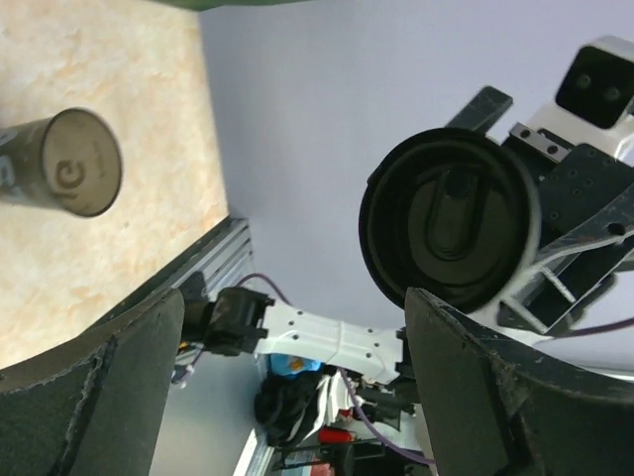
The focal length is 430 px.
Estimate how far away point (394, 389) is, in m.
0.57
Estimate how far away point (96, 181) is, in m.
0.38
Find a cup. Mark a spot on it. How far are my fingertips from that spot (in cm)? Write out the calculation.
Where the fingertips would meet: pixel (292, 294), depth: about 14.9 cm
Cup: pixel (48, 161), depth: about 31.6 cm
Forward = object depth - fingertip depth = 31.6 - 14.9 = 16.7 cm
Right of the fingertips: about -18.2 cm
Down from the fingertips: about -7.7 cm
Straight-line distance = sqrt(forward^2 + right^2 + down^2) = sqrt(16.7^2 + (-18.2)^2 + (-7.7)^2) = 25.9 cm
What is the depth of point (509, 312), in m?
0.23
